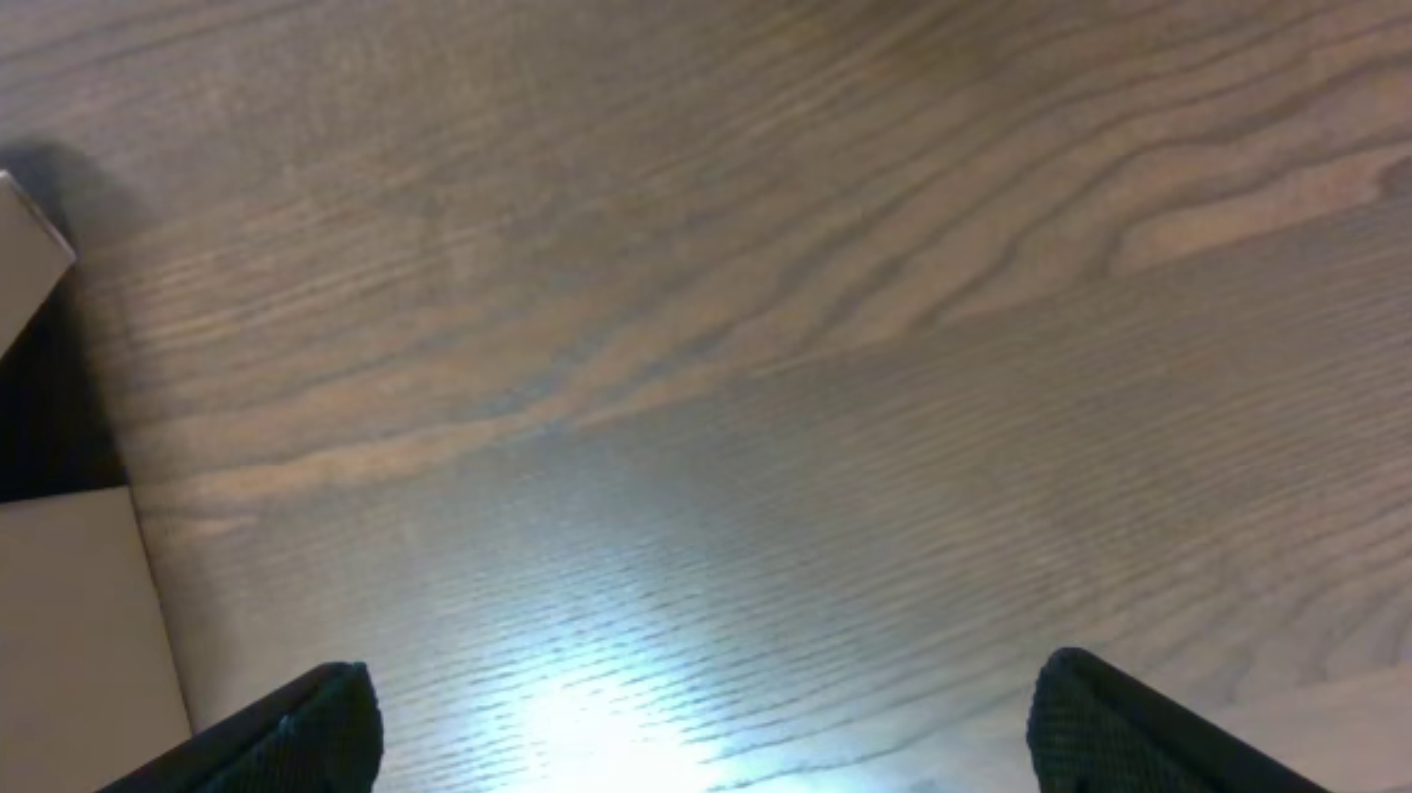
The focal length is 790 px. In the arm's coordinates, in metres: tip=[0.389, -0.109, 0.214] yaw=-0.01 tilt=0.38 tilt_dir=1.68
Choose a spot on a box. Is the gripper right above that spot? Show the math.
Box: pixel (57, 702)
Where the gripper would land: (727, 491)
Offset right in the picture ≈ -0.238 m
Offset up in the picture ≈ -0.071 m
Picture right, in the arm's axes = (cos(yaw), sin(yaw)) = (cos(-0.01), sin(-0.01)) = (1.000, -0.010)
Picture up, in the arm's axes = (-sin(yaw), cos(yaw)) = (0.010, 1.000)
Move = offset right × picture right + offset up × picture up = -0.238 × (1.000, -0.010) + (-0.071) × (0.010, 1.000) = (-0.239, -0.069) m
New position = tip + move = (0.389, -0.109) + (-0.239, -0.069) = (0.150, -0.178) m
Length of the move = √((-0.239)² + (-0.069)²) = 0.249 m
Lined up (within 0.02 m)? 0.249 ≥ 0.02, so no
